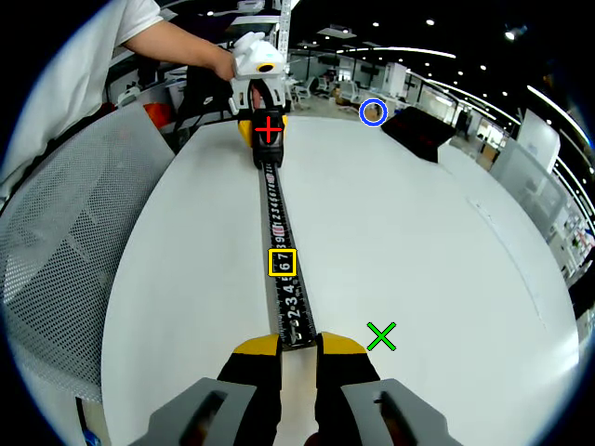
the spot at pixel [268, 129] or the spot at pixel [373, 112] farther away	the spot at pixel [373, 112]
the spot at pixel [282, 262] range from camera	16.2 centimeters
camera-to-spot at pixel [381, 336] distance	13.2 centimeters
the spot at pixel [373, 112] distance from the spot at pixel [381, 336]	457.5 centimeters
